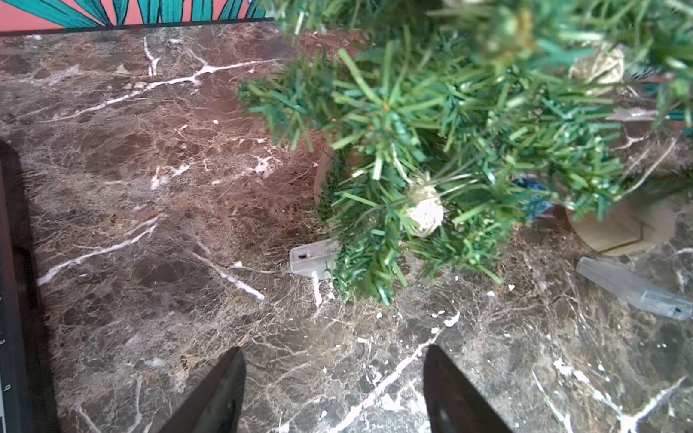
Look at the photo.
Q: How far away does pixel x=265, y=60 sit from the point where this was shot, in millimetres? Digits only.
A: 401
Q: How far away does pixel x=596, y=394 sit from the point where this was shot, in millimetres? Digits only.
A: 320
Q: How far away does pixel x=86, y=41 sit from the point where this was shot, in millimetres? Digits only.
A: 351
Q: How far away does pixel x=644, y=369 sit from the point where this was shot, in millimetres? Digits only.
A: 342
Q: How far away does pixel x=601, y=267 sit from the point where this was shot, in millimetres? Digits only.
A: 354
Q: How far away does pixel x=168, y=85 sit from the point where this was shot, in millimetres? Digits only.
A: 353
